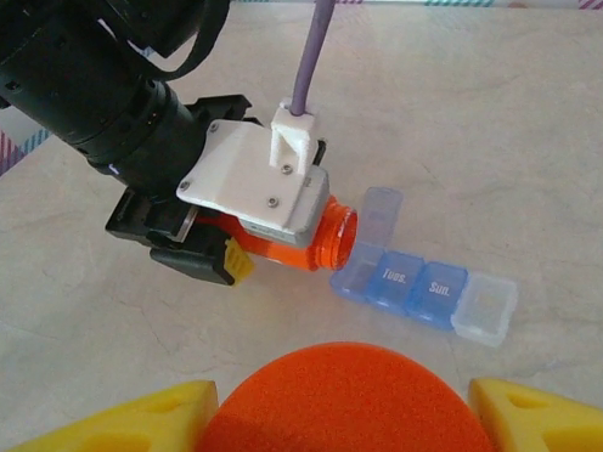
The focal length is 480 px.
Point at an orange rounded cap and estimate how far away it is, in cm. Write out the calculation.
Pixel: (342, 429)
Opposite edges: (206, 430), (483, 430)
Apparent size = 483 - 206 = 277 px
Real size ≈ 4.2 cm
Depth = focal length × real size / apparent size = 480 × 4.2 / 277 = 7.3 cm
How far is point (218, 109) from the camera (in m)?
0.291
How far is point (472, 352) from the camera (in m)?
0.283
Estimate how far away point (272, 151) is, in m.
0.246
